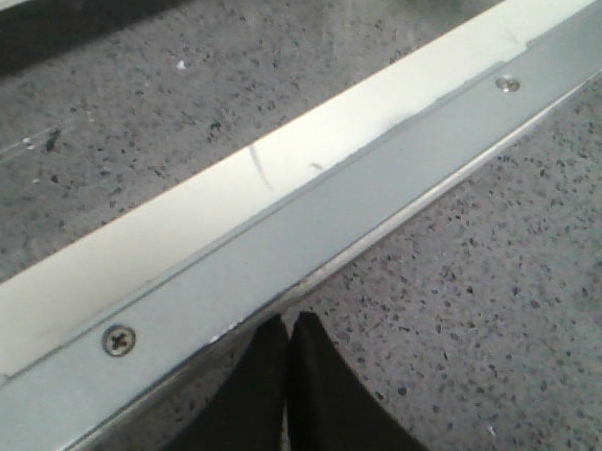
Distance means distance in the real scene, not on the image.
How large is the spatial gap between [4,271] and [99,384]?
83 mm

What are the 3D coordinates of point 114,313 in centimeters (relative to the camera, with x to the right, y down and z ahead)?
(-3.9, 1.8, 10.8)

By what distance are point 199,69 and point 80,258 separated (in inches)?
4.24

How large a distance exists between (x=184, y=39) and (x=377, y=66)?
83 millimetres

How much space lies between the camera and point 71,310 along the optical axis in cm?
11.5

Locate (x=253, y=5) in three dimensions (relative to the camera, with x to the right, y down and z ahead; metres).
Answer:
(-0.021, -0.097, 0.224)

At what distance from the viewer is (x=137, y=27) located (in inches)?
8.24

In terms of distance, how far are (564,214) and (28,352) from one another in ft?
0.618

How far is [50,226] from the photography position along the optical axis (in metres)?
0.170

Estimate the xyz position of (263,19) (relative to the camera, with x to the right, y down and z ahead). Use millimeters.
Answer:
(-16, -90, 222)

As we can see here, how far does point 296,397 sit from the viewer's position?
91mm

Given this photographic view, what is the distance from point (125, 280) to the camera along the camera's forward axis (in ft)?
0.391

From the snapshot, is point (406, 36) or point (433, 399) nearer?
point (433, 399)

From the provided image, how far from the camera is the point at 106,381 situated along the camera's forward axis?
10.1 centimetres

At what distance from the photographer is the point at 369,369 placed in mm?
168

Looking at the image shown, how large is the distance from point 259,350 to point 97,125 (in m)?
0.130

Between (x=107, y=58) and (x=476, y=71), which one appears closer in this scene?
(x=476, y=71)

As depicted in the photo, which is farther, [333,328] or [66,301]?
[333,328]

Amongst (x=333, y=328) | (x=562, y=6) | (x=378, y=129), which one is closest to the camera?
(x=378, y=129)

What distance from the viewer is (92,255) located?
4.94 inches

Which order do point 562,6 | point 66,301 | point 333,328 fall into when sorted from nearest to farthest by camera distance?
1. point 66,301
2. point 333,328
3. point 562,6

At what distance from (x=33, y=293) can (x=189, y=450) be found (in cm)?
7.4

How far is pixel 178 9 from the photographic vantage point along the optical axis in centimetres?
21.7
